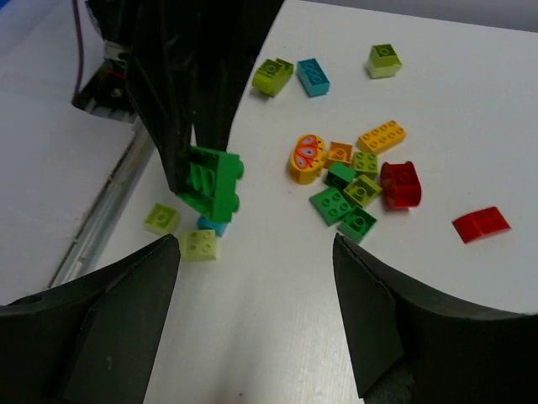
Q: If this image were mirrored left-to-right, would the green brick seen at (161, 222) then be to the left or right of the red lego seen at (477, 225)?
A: right
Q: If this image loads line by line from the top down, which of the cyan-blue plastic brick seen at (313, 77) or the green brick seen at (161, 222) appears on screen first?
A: the cyan-blue plastic brick
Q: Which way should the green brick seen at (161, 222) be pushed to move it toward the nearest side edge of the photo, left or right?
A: left
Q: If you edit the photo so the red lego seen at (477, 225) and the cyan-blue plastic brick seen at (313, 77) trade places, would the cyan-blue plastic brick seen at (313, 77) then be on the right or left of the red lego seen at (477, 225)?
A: right
